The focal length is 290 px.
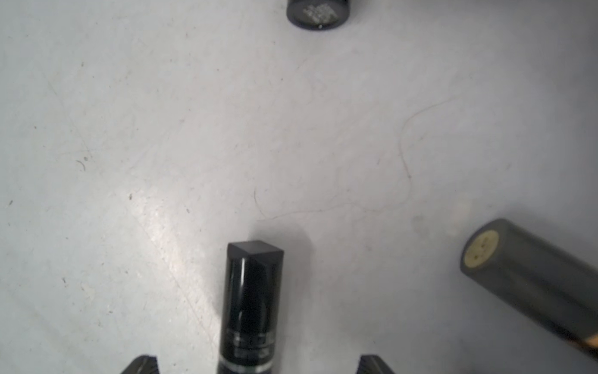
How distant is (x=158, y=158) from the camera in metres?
0.11

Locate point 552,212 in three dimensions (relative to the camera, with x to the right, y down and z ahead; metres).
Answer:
(0.077, 0.008, 0.102)

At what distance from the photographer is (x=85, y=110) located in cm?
11.8

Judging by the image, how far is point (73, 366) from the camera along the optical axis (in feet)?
0.40

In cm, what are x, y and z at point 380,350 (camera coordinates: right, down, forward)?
(2.8, 5.5, 10.7)

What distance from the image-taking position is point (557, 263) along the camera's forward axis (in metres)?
0.09

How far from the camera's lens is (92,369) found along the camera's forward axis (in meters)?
0.12

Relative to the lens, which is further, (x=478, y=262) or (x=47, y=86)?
(x=47, y=86)

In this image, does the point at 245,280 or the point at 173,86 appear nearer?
the point at 245,280

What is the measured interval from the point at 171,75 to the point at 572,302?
0.14 metres

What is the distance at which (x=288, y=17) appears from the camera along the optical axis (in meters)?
0.10

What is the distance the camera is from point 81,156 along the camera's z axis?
118mm

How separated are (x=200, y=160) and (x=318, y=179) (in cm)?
4.7

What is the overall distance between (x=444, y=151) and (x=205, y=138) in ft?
0.28

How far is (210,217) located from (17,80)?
114 mm

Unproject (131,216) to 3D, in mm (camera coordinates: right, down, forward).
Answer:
(-73, 12, 116)

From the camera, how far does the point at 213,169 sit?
11.2 centimetres

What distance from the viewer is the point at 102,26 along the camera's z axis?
0.12 m

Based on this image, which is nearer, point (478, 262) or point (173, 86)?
point (478, 262)

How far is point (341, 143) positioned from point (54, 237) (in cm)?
13.6

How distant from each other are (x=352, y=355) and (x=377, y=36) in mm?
105
